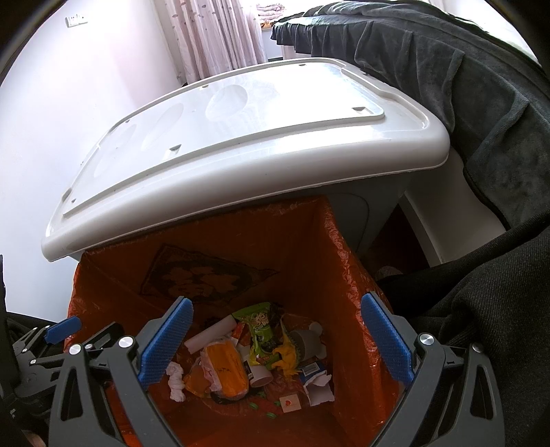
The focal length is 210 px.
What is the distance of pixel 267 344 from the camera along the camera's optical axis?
0.353 meters

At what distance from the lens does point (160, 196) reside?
16.5 centimetres

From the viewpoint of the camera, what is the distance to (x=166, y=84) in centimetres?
120.7

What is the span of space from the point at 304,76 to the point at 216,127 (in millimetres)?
222

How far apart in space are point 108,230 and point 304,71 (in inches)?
17.02

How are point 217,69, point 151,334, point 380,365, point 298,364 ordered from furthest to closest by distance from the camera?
point 217,69, point 298,364, point 380,365, point 151,334

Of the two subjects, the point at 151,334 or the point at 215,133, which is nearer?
the point at 151,334

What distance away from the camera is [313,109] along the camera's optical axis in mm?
213

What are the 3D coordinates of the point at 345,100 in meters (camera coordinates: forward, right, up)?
(0.222, 0.089, 0.179)

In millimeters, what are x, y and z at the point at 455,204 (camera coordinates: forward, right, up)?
(246, 286, 54)

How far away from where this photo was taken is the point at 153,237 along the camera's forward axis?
210 millimetres

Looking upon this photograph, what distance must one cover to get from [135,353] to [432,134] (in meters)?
0.281

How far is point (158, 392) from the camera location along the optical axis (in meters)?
0.279

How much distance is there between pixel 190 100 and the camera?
12.89 inches

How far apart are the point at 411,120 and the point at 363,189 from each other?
0.111 m

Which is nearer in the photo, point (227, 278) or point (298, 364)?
point (227, 278)

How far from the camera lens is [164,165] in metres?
0.199

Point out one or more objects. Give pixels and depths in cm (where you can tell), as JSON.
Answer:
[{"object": "orange bag", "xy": [309, 247], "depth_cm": 23.9}, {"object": "dark grey cloth", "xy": [464, 86]}, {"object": "white wall", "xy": [68, 103]}, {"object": "curtain", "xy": [216, 34]}, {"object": "crumpled tissue", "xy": [176, 381], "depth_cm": 32.1}, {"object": "green snack wrapper", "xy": [259, 326], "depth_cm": 37.3}]
